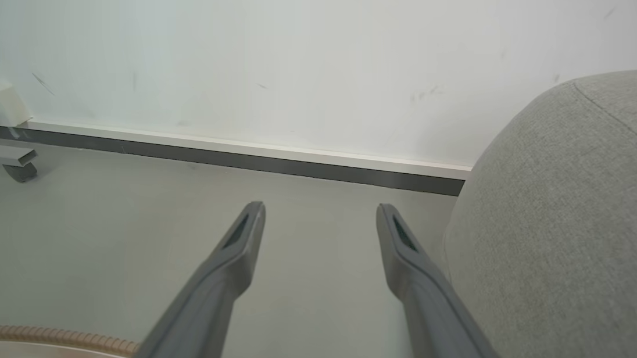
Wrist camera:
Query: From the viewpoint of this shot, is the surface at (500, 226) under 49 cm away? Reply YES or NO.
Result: YES.
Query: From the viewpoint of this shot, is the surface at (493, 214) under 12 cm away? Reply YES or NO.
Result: NO.
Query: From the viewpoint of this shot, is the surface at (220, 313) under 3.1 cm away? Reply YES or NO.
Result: NO.
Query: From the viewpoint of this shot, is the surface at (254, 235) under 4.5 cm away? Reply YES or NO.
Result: NO.
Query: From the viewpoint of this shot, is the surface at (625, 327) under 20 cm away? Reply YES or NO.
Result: YES.
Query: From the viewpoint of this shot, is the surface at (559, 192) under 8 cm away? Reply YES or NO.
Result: NO.
